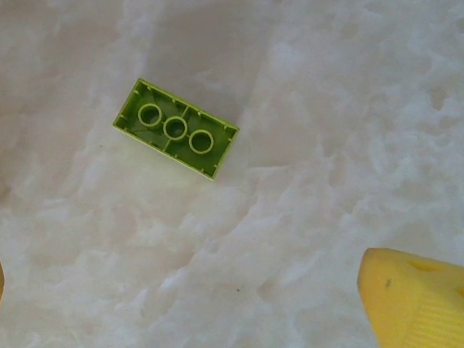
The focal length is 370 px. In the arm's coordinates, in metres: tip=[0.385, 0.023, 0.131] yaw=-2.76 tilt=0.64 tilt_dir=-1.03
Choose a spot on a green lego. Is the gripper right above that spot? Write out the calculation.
Green lego: pixel (181, 130)
Going straight down, the gripper lands at: (205, 228)
Gap right in the image ≈ -0.010 m
Gap up in the image ≈ 0.055 m
Image right, in the arm's axes = (cos(yaw), sin(yaw)) = (cos(-2.76), sin(-2.76)) = (-0.928, -0.372)
Image up, in the arm's axes = (-sin(yaw), cos(yaw)) = (0.372, -0.928)
Move = gap right × image right + gap up × image up = -0.010 × (-0.928, -0.372) + 0.055 × (0.372, -0.928) = (0.030, -0.047) m
New position = tip + move = (0.385, 0.023) + (0.030, -0.047) = (0.415, -0.024) m
Length of the move = √(0.030² + (-0.047)²) = 0.056 m
Lined up (within 0.02 m)? 0.056 ≥ 0.02, so no
